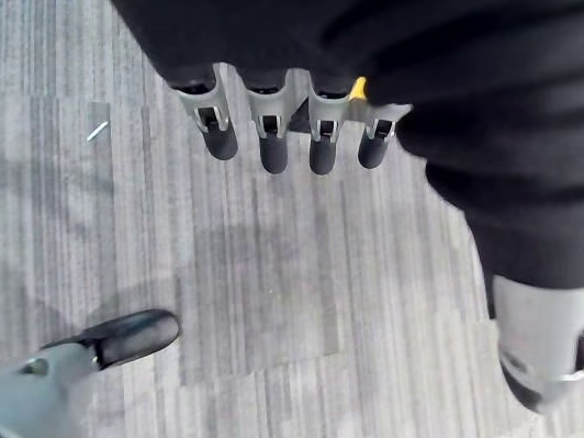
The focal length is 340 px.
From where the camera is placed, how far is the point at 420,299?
2.391ft

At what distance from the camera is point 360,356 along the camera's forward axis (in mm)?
667

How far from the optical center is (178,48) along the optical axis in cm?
9.0

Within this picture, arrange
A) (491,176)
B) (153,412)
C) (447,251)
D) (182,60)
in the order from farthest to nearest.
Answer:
(447,251) → (153,412) → (182,60) → (491,176)

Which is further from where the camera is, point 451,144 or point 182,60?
point 182,60

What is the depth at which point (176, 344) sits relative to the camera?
0.568 metres

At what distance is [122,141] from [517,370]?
0.641m

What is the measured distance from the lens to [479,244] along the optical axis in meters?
0.075

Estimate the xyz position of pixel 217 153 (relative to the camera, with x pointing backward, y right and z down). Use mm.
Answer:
(-168, -35, -31)

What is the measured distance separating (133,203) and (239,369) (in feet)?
1.091

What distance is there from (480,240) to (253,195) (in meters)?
0.583

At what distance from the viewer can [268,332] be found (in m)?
0.615

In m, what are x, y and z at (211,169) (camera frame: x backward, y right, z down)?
(-0.631, -0.142, -0.087)

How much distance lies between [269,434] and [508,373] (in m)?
0.623

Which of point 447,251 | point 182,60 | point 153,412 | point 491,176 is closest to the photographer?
point 491,176

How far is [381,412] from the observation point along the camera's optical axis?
26.30 inches

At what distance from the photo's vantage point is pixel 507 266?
0.224 ft

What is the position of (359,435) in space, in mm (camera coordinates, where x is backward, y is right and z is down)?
(-649, 132, 423)

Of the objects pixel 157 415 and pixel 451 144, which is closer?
pixel 451 144

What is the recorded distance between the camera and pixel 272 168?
0.184 metres

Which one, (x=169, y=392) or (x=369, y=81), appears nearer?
(x=369, y=81)

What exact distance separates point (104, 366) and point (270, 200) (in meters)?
0.361

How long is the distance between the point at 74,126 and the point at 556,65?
0.673 meters
